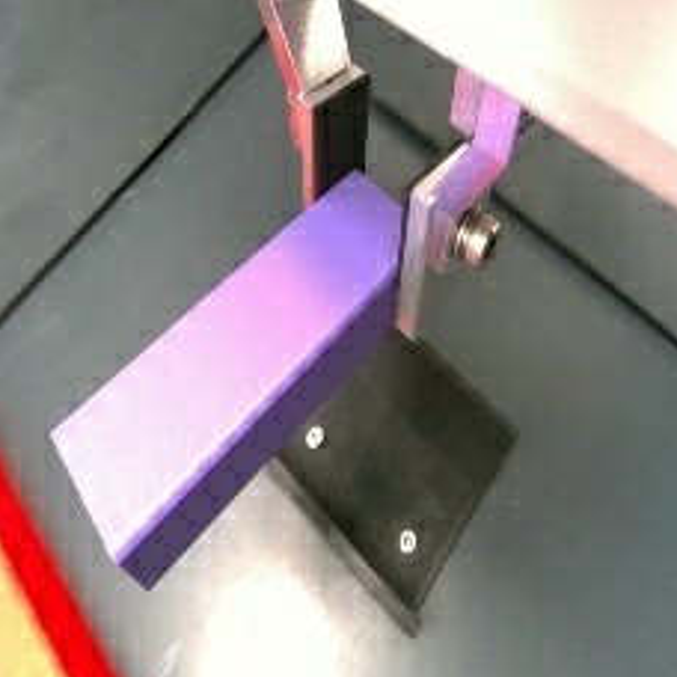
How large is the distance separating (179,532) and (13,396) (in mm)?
287

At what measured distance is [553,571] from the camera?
27.3cm

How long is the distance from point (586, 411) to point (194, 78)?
0.360m

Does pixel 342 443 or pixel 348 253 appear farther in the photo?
pixel 342 443

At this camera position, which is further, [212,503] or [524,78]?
[212,503]

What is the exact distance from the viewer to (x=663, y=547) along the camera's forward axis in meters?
0.273

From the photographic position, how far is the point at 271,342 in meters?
0.133

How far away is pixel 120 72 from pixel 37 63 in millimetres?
55

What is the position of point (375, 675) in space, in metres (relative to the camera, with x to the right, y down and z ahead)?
(0.022, 0.146, 0.263)

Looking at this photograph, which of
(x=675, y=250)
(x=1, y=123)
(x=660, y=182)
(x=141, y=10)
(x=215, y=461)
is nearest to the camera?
(x=660, y=182)

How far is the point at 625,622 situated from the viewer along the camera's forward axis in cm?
26.2

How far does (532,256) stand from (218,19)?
297mm

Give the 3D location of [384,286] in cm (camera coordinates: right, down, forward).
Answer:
(1.4, -1.2, 14.5)

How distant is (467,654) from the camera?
263 millimetres

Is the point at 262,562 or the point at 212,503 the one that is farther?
the point at 262,562

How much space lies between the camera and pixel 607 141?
6.2 centimetres

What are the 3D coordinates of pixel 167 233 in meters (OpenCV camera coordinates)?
(-0.134, -0.062, 0.369)

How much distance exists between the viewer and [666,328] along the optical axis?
31.0cm

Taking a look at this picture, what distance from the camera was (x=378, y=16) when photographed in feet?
1.224

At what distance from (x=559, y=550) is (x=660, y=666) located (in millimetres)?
67

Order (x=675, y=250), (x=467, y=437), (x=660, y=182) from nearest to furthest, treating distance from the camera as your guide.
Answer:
(x=660, y=182) → (x=467, y=437) → (x=675, y=250)

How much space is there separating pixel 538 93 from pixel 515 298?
28.3 centimetres

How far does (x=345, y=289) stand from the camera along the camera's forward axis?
0.467 ft
